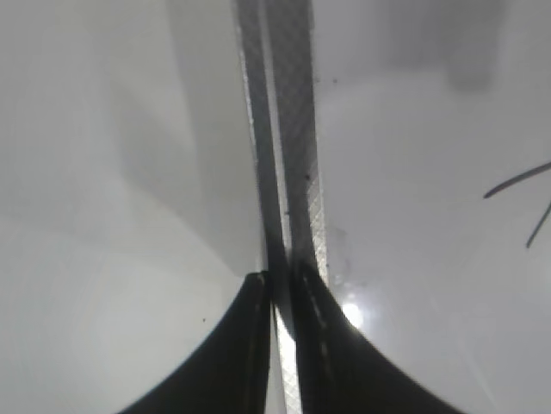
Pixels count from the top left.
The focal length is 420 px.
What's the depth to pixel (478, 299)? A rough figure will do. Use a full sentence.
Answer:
The distance between the lens and pixel (478, 299) is 17 cm.
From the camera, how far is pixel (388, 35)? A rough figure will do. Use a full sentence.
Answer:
Pixel (388, 35) appears at a camera distance of 13 cm.
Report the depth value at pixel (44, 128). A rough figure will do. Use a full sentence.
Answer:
In camera coordinates, pixel (44, 128) has a depth of 14 cm.
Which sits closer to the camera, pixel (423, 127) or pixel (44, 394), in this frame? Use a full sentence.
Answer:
Between pixel (44, 394) and pixel (423, 127), the nearer to the camera turns out to be pixel (423, 127).
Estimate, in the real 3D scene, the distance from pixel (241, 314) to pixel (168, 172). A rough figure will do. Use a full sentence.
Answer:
The segment joining pixel (241, 314) and pixel (168, 172) has a length of 7 cm.
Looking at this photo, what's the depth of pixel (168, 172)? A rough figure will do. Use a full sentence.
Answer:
Along the camera's viewing axis, pixel (168, 172) is 14 cm out.
